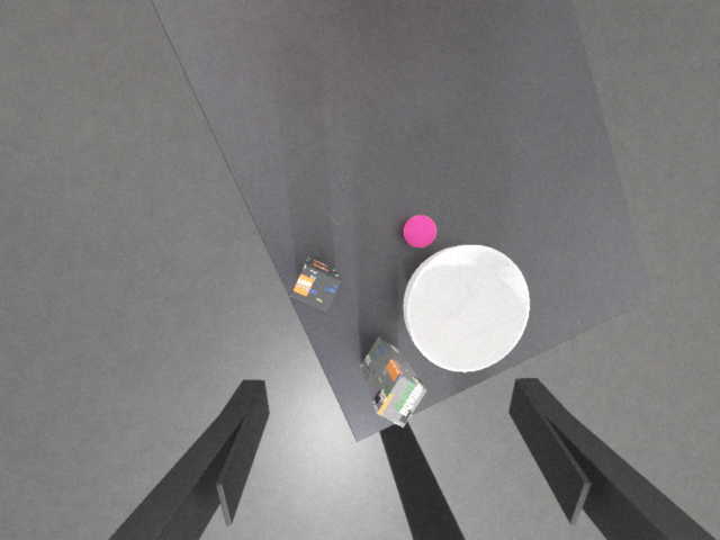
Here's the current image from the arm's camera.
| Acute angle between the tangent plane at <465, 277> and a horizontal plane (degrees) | 31 |
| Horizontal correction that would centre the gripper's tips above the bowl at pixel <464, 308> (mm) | 160 |
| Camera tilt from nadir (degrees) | 10 |
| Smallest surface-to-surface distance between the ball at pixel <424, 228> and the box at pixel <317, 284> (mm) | 102 |
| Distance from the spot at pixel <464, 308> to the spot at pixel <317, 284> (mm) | 247 |
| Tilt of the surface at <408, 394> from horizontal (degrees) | 0 |
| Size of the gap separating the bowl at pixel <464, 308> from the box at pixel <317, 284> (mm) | 88 |
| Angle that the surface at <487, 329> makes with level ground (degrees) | 53 |
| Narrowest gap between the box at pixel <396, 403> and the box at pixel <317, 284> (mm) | 102 |
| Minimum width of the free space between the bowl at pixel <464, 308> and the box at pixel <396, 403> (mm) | 23 |
